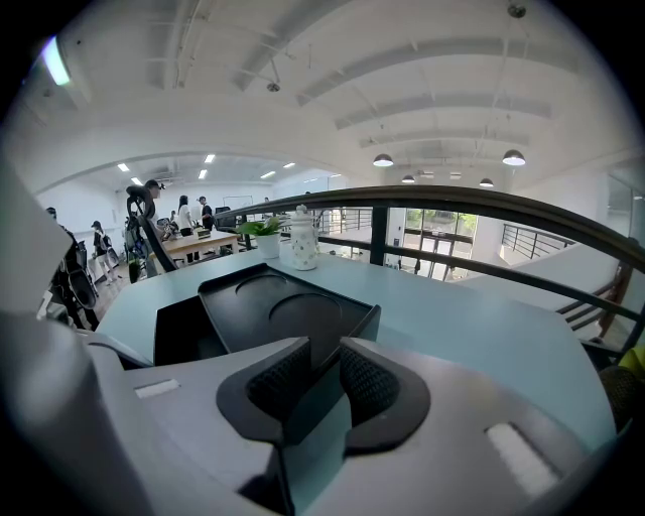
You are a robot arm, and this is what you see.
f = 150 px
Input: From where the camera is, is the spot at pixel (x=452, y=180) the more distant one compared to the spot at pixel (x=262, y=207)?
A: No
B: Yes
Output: B
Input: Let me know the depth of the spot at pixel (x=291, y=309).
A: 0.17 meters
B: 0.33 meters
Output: A
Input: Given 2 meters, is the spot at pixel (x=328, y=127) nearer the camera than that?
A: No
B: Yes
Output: A
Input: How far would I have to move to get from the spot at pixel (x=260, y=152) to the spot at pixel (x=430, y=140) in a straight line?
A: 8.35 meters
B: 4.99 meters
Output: B
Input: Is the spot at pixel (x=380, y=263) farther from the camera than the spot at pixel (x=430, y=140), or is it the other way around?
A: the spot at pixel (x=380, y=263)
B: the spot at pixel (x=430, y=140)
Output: B
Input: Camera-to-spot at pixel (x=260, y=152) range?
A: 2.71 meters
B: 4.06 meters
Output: A
